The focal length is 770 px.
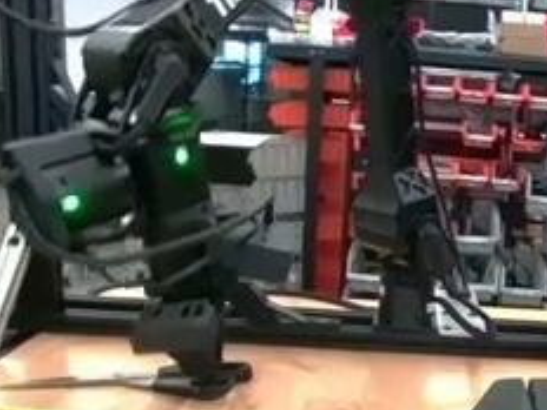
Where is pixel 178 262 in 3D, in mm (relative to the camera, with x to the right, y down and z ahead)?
(-69, 45, 609)

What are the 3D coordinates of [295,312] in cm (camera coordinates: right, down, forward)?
(2.5, 11.0, 79.1)

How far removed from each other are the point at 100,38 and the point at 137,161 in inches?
3.53

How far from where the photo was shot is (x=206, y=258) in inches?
23.95

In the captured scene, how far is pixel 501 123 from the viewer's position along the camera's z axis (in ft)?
7.166

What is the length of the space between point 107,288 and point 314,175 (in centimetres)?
174.6

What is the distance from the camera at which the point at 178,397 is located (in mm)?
644

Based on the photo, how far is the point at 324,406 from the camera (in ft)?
2.047

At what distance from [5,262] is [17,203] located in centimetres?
22.4

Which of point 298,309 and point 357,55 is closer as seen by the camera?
point 357,55

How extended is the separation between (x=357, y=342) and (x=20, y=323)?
12.69 inches

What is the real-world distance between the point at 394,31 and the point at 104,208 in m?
0.294

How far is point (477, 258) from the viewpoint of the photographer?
2200 mm

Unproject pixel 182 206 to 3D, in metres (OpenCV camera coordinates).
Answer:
(-0.062, 0.002, 0.586)

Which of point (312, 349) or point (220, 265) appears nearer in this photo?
point (220, 265)

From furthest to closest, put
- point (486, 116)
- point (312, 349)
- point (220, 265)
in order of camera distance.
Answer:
point (486, 116) > point (312, 349) > point (220, 265)

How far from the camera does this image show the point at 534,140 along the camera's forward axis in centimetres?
216.5

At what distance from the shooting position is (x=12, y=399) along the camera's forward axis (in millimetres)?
641

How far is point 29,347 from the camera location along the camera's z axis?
75.9 centimetres

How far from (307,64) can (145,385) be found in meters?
2.154

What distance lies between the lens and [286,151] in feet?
8.882

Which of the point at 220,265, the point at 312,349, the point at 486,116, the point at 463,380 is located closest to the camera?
the point at 220,265
